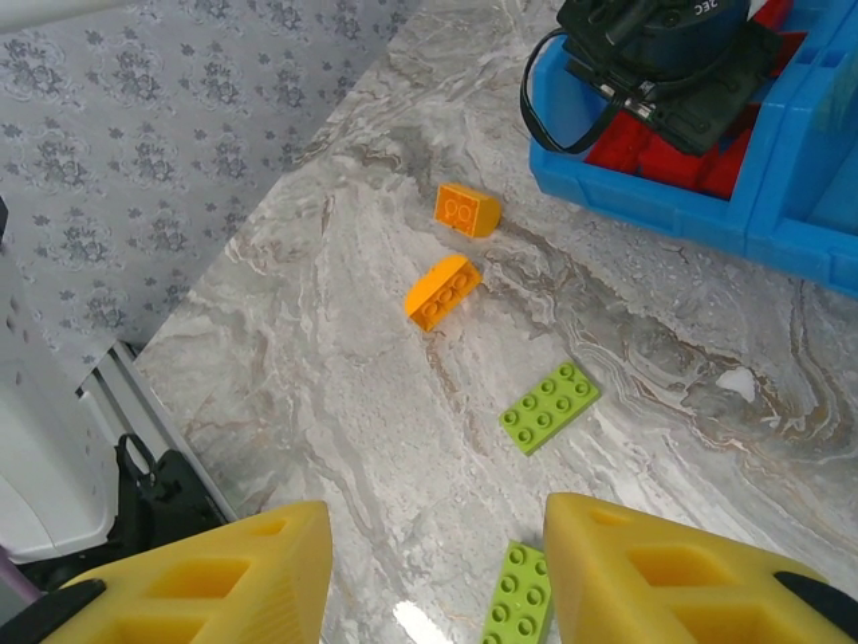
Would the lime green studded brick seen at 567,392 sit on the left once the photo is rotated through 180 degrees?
Yes.
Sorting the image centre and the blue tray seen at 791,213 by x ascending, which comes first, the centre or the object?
The centre.
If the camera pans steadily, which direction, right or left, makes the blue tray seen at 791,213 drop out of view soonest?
Left.
